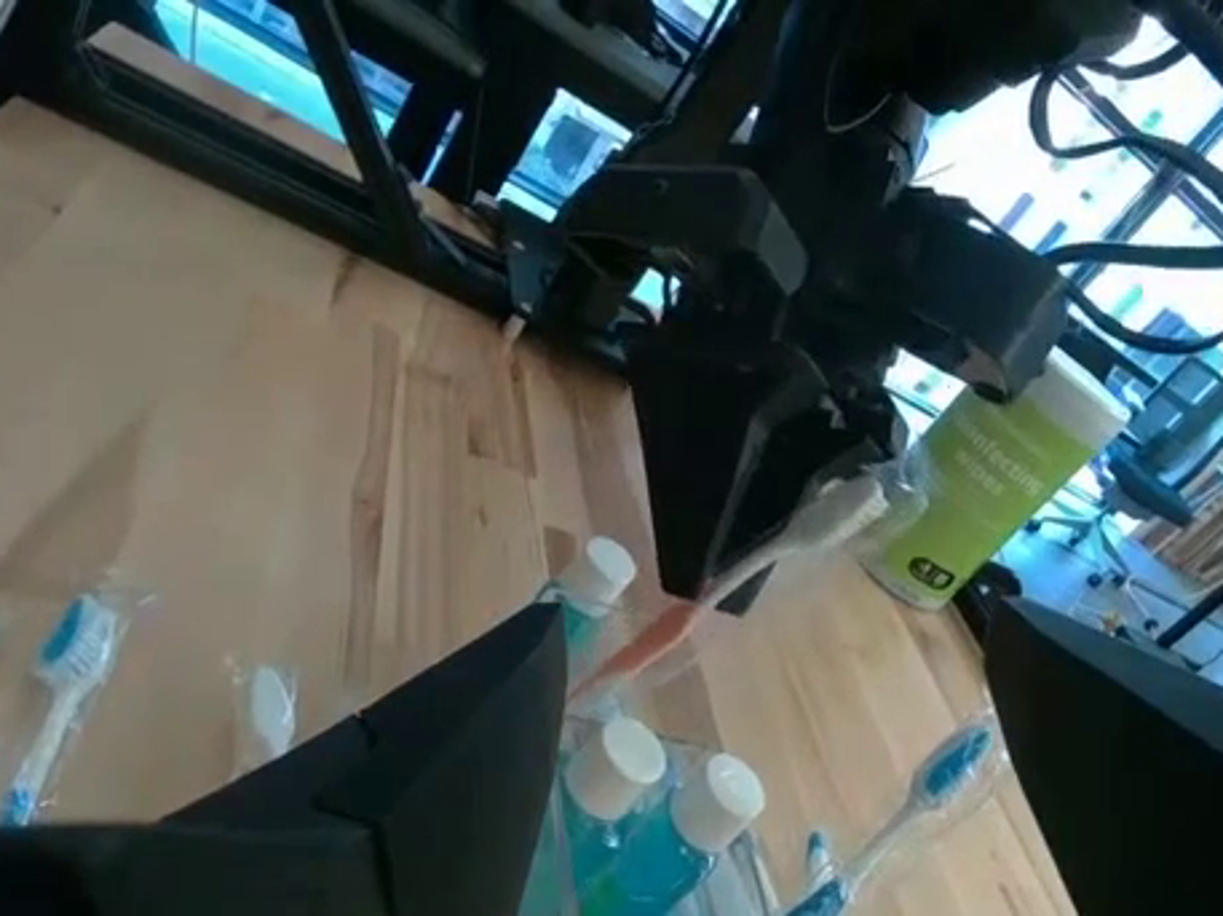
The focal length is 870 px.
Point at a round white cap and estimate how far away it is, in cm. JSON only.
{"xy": [721, 799], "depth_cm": 25.2}
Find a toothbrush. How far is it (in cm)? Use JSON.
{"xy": [78, 654], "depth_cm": 26.6}
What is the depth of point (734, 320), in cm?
24.1
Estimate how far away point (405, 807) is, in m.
0.061
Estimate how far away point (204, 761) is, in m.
0.267
